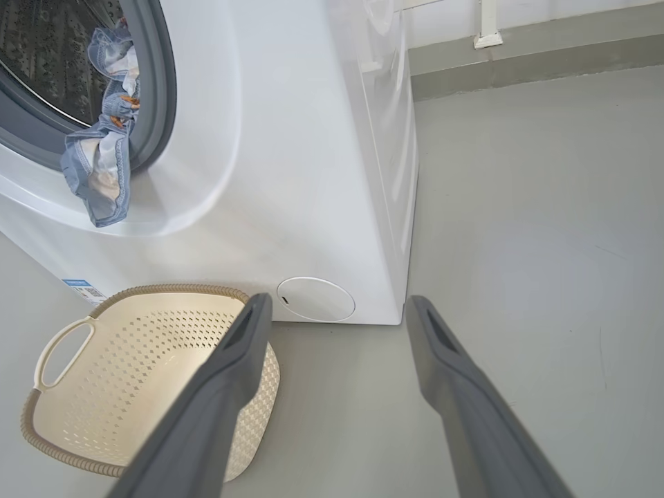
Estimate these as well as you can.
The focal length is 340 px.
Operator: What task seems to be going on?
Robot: Moving laundry between a washer and a basket
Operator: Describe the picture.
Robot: A gripper's two grey fingers point toward a white front-loading washing machine with denim hanging out of its open drum, beside a cream plastic basket on a grey floor.
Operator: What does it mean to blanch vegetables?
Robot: Boil briefly, then cool in ice water
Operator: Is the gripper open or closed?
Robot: The gripper is open, with nothing between its fingers.
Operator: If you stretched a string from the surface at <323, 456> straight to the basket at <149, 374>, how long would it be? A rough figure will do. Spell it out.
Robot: Thirty-four centimetres
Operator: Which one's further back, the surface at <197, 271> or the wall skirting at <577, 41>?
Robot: The wall skirting at <577, 41>
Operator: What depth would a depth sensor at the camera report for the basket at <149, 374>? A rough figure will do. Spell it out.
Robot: Fifty-six centimetres
